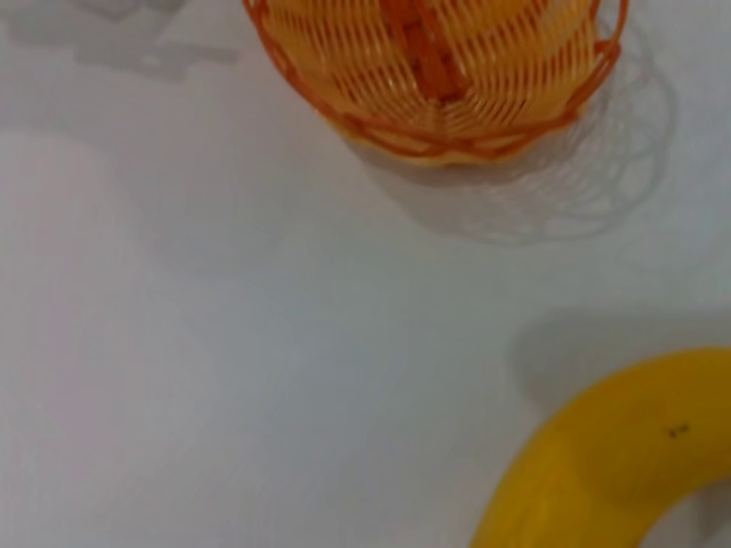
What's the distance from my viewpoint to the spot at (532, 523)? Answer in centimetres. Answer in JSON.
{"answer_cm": 18}
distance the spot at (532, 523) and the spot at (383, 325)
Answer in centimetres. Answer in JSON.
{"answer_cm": 8}
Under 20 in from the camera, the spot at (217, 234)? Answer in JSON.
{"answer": true}
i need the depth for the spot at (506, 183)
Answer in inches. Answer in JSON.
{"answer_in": 10}
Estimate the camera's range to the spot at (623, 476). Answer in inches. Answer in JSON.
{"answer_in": 7}
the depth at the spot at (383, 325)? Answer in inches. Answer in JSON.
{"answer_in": 9}
